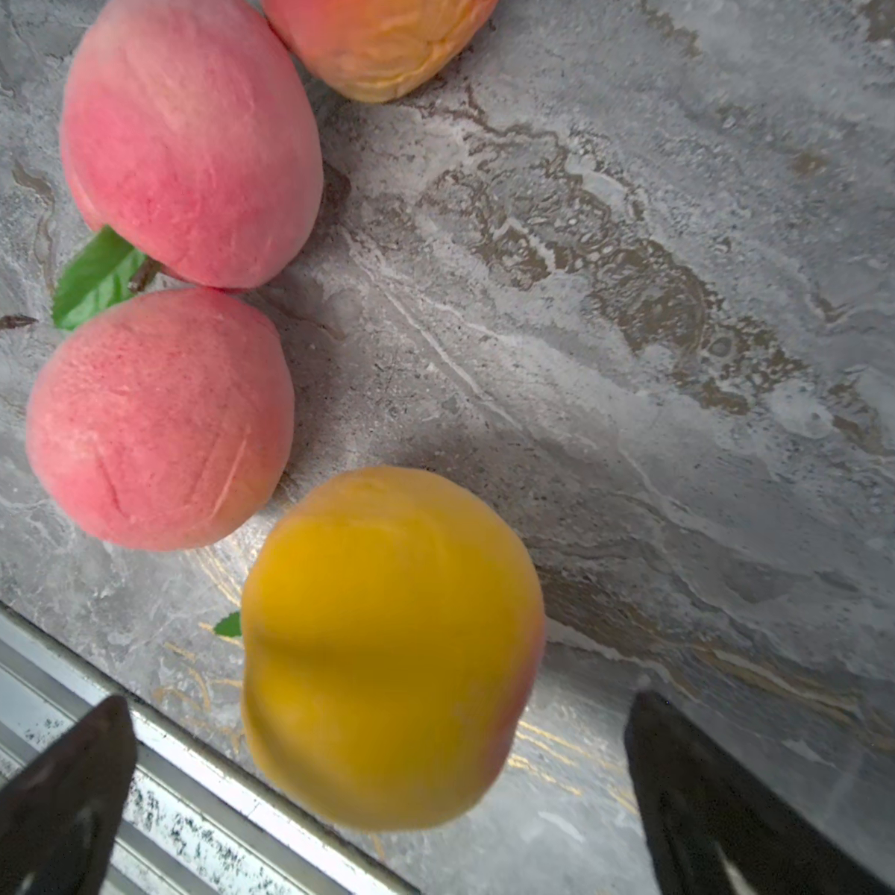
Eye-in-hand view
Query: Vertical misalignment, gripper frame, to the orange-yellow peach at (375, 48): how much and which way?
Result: up: 11.5 centimetres
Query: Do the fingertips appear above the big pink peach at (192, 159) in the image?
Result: no
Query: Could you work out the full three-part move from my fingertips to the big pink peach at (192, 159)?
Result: left: 4.8 centimetres, then up: 9.0 centimetres, then forward: 7.3 centimetres
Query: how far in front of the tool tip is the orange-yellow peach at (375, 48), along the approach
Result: 10.2 centimetres
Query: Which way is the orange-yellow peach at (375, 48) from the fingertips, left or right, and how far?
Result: left: 0.4 centimetres
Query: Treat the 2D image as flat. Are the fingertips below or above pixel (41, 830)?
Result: above
